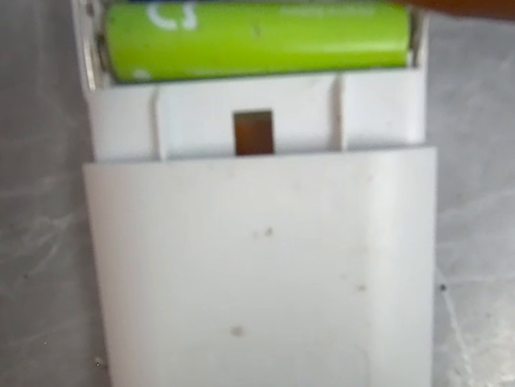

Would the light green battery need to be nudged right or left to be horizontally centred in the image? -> Right.
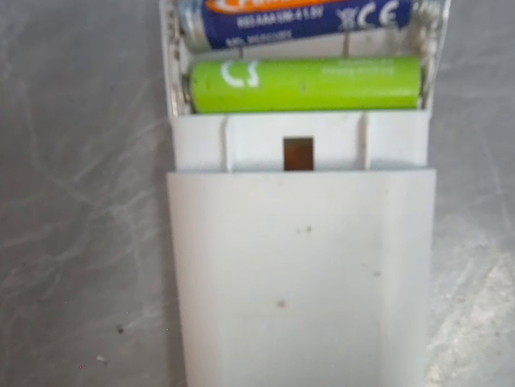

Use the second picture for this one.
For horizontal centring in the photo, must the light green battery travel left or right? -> Left.
